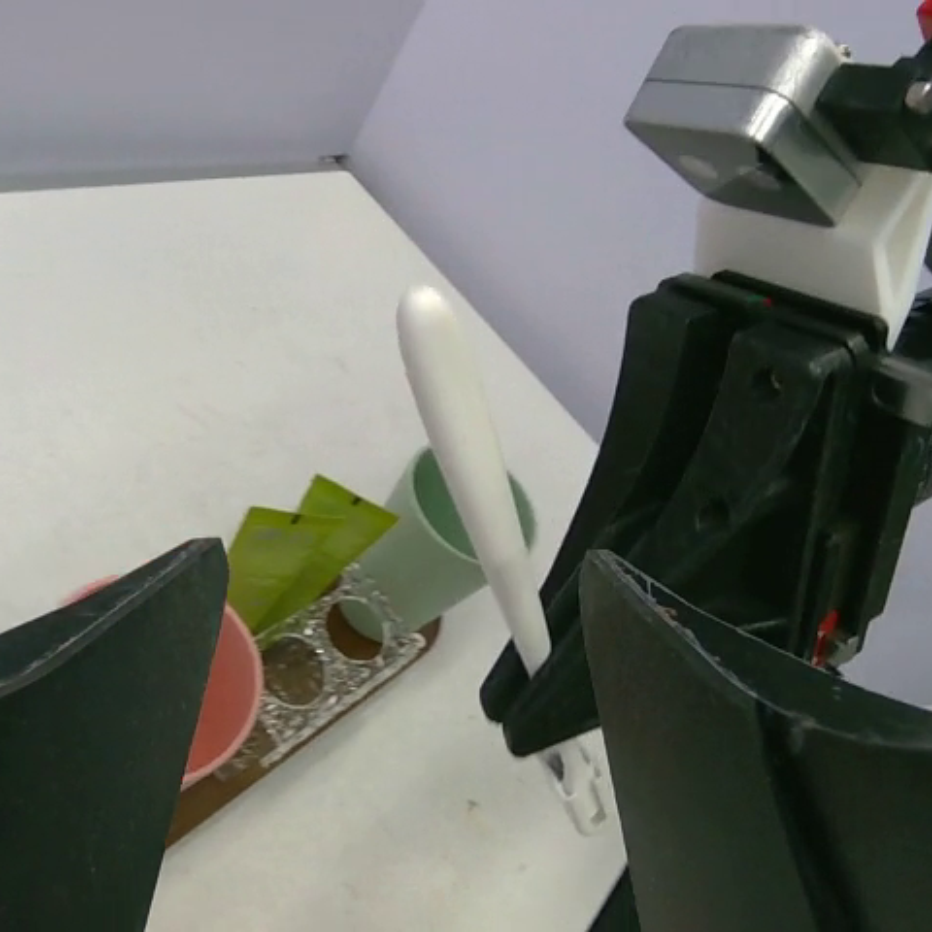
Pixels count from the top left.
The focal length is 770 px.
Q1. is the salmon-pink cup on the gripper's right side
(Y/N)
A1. N

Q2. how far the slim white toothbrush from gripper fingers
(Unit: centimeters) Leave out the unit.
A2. 3.7

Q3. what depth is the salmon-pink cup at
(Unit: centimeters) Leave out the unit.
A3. 32.3

